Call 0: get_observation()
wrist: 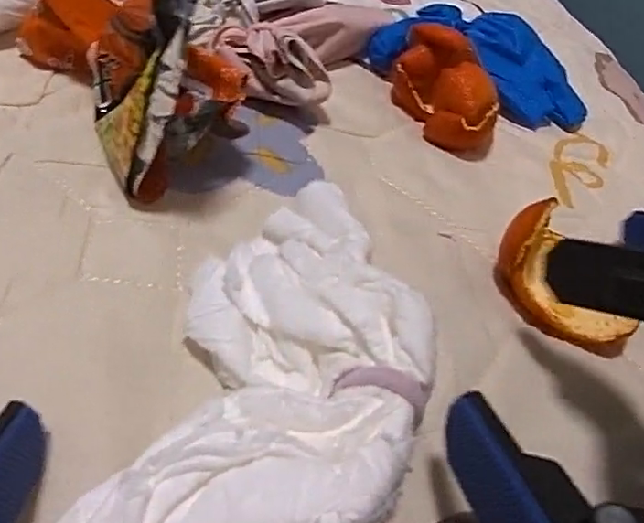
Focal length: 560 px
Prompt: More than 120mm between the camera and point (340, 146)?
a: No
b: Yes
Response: b

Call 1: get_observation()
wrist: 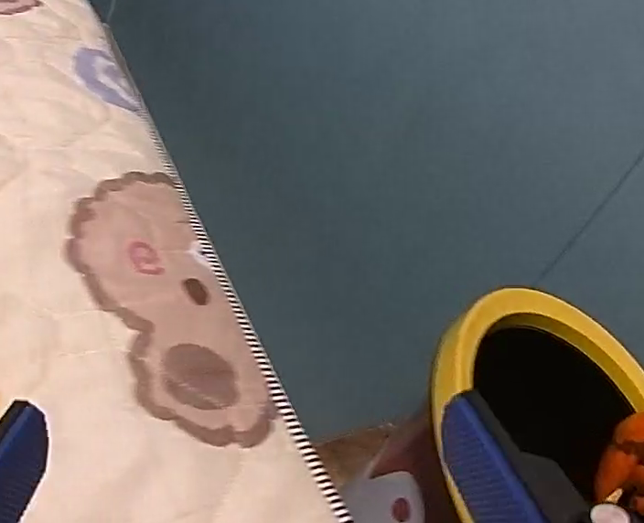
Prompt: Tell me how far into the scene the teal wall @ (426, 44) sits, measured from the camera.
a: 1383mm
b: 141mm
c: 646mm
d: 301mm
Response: c

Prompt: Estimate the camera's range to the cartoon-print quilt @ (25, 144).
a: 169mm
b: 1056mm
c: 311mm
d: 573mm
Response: c

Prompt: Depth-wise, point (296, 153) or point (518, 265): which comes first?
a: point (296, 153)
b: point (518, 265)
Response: b

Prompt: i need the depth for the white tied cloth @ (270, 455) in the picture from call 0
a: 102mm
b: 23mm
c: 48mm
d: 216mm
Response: a

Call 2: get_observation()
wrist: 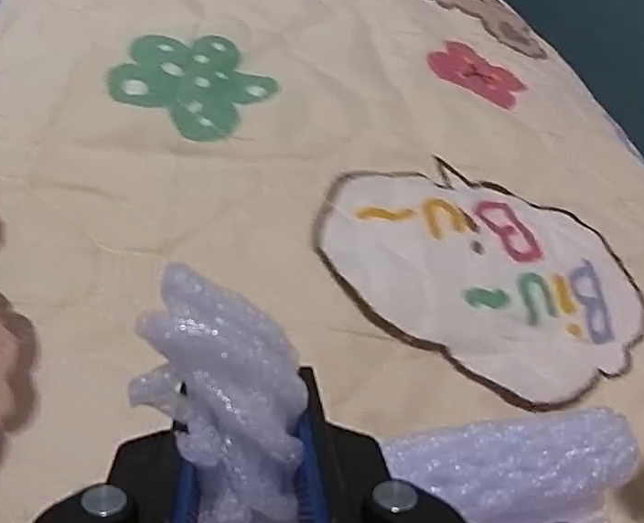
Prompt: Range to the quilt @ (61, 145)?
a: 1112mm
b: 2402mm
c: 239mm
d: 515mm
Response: c

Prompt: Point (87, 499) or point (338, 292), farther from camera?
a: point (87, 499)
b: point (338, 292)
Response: b

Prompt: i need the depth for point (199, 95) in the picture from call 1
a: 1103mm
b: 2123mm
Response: a

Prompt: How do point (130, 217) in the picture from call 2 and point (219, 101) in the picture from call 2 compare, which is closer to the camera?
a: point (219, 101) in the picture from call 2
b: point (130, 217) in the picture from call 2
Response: b

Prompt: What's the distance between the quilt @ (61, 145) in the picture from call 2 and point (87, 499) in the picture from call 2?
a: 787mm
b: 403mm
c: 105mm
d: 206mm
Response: d

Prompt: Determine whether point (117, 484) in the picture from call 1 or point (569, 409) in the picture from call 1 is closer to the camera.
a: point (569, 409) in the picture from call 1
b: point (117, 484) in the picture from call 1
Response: b

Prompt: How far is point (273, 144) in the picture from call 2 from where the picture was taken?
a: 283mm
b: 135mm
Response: a

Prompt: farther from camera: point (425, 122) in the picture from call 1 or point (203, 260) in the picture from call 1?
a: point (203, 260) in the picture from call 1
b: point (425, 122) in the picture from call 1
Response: b

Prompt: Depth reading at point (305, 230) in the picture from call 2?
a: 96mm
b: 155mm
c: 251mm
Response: c

